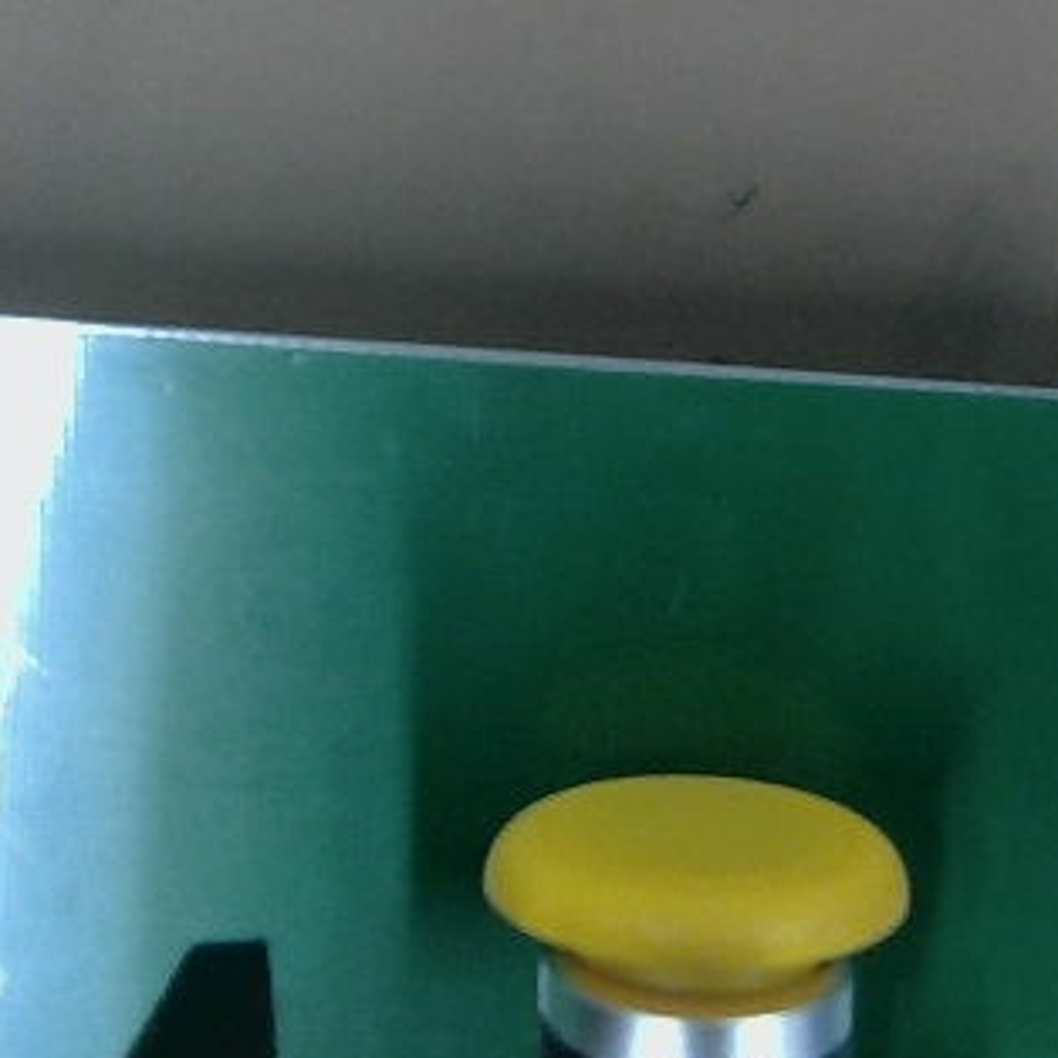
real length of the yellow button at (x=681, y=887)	4.0 centimetres
